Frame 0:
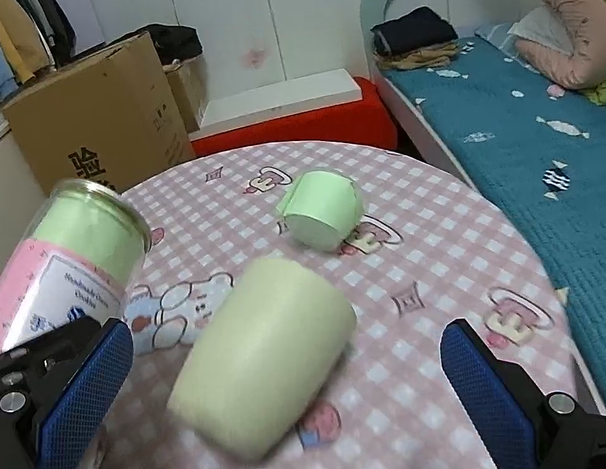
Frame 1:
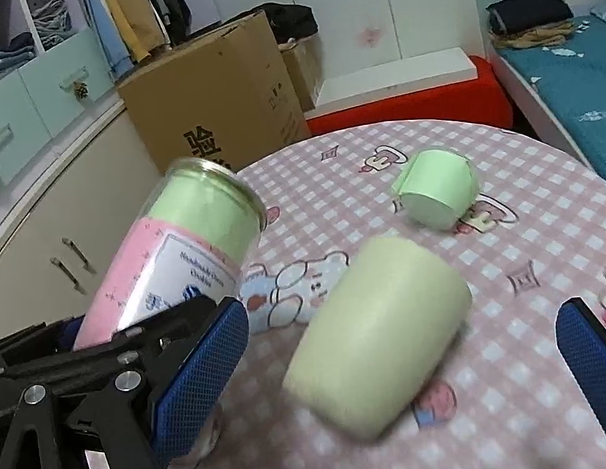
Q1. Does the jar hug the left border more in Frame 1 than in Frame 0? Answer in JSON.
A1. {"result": "no"}

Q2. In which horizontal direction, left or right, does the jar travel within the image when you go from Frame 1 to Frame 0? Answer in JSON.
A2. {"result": "left"}

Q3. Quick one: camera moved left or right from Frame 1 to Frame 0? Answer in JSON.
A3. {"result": "right"}

